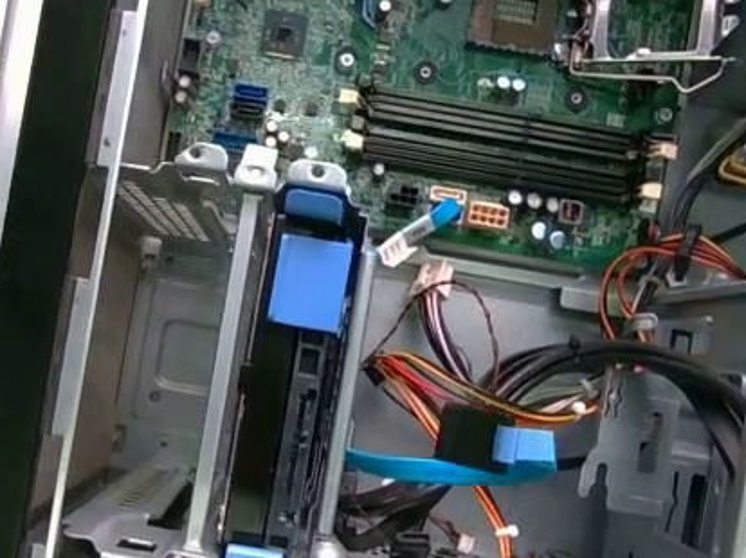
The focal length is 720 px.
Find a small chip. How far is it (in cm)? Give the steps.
Position in the image: (285, 27)
Endpoints: (280, 56), (288, 12)
Span in the image = sqrt((288 - 280)^2 + (56 - 12)^2) = 45 px
Physical span ≈ 2.3 cm
Distance = focal length * physical span / span in the image = 720 * 2.3 / 45 = 36.8 cm
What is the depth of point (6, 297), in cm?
19.7
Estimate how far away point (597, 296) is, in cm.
35.9
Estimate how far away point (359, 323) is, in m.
0.224
